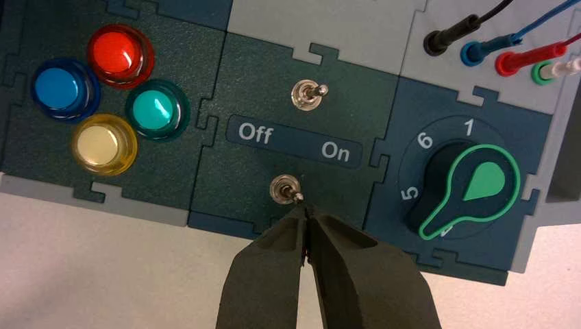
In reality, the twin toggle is 17 millimetres wide.
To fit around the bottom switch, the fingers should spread 17 millimetres.
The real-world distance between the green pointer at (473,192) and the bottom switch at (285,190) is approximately 100 millimetres.
